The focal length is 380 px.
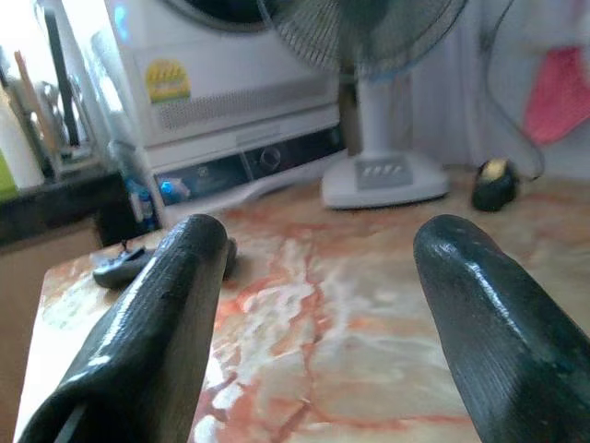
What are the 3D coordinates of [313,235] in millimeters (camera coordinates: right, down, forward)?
(27, 23, 617)

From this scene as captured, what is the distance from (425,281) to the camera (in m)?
0.10

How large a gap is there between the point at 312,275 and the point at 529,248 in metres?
0.28

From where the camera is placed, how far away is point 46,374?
39.0 cm

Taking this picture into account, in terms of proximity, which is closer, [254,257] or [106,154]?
[254,257]

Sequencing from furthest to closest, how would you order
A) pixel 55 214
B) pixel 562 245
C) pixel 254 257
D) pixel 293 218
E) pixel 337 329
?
1. pixel 55 214
2. pixel 293 218
3. pixel 254 257
4. pixel 562 245
5. pixel 337 329

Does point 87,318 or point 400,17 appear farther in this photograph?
point 400,17

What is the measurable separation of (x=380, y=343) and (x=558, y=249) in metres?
0.28

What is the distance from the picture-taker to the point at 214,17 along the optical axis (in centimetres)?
79.7

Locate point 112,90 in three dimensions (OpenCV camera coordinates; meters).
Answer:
(-0.433, -0.307, 0.882)

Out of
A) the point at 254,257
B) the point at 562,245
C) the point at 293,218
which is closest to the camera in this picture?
the point at 562,245

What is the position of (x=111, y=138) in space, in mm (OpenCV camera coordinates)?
(-502, -223, 1015)

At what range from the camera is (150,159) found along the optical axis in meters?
0.85

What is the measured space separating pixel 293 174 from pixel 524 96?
0.55 meters

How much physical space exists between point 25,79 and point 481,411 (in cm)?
109.4

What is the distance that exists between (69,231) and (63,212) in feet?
0.15

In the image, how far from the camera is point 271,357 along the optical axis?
1.176 ft

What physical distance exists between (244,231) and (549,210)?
1.633 ft

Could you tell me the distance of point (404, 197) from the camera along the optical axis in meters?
0.66

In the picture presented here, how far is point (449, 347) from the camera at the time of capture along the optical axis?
87mm

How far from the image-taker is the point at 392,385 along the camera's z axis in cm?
30.5

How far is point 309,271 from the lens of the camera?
50.5cm

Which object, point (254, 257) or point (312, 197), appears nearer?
point (254, 257)
